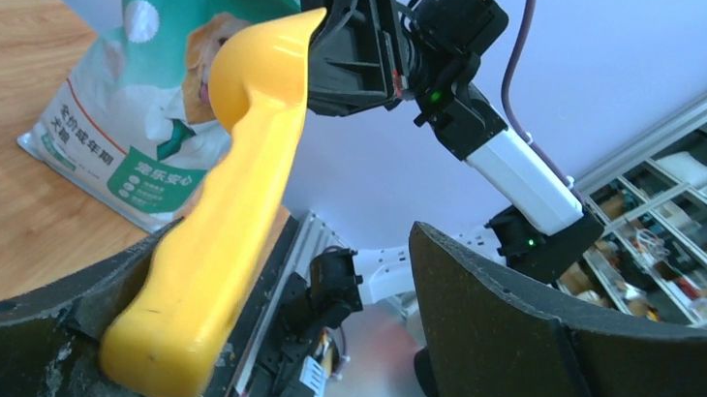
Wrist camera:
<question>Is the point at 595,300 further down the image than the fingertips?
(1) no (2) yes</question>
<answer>(2) yes</answer>
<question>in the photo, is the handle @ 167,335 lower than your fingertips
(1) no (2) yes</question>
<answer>(2) yes</answer>
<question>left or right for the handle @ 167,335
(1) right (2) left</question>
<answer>(2) left</answer>
